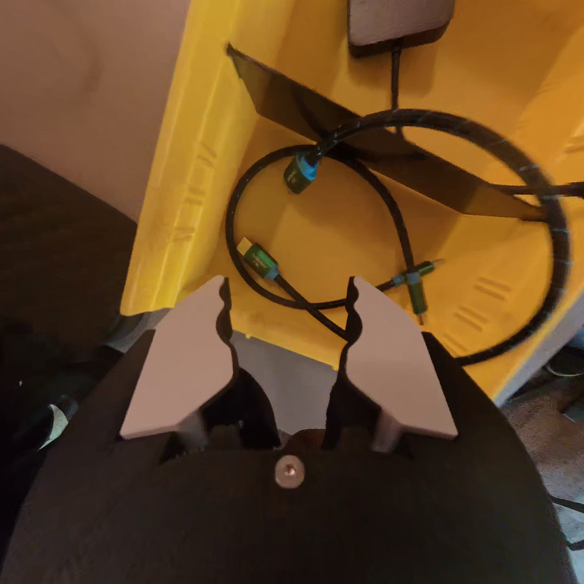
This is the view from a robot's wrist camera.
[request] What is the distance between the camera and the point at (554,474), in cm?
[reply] The depth is 125.9 cm.
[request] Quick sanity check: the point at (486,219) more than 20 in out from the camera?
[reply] no
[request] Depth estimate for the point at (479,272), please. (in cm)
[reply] The depth is 18.4 cm.
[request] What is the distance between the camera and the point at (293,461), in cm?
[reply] About 5.2 cm.
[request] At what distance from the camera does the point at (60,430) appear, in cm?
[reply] Around 35.8 cm.
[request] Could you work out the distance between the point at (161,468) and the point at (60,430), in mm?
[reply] Best guess: 461 mm.
